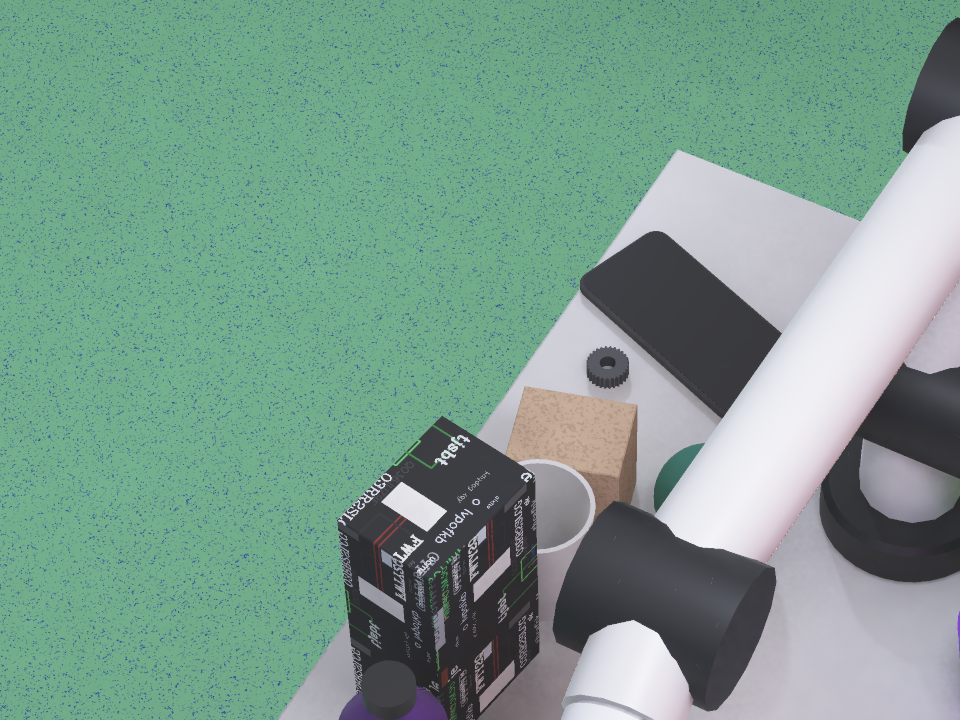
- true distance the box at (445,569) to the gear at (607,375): 0.33 m
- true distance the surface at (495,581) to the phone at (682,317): 0.33 m
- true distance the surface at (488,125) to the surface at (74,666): 0.75 m
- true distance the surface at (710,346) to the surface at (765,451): 0.38 m
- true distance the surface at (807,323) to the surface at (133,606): 1.28 m
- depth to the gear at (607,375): 2.00 m
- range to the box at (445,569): 1.70 m
